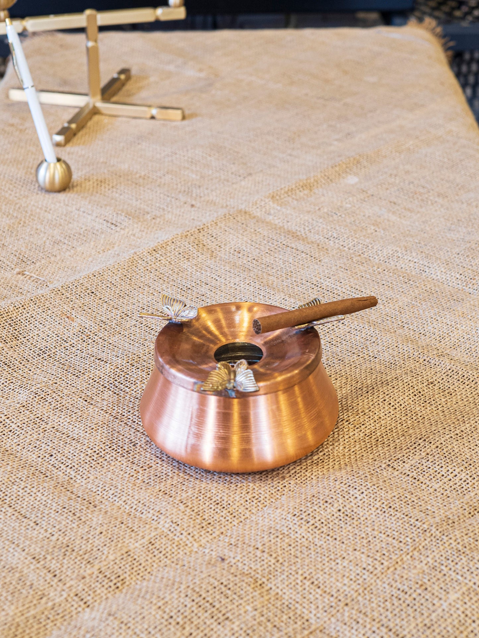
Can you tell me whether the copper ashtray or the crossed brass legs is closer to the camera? The copper ashtray.
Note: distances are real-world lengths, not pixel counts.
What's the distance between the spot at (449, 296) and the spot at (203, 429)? Roughly 33.4 centimetres.
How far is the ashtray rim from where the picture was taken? Roughly 73.6 centimetres.
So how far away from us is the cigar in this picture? Roughly 71.5 centimetres.
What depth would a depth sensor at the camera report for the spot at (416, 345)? Roughly 85.2 centimetres.
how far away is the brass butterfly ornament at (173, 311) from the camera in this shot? Roughly 72.8 centimetres.
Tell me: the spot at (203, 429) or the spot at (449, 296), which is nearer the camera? The spot at (203, 429).
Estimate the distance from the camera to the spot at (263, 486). Roughly 69.7 centimetres.
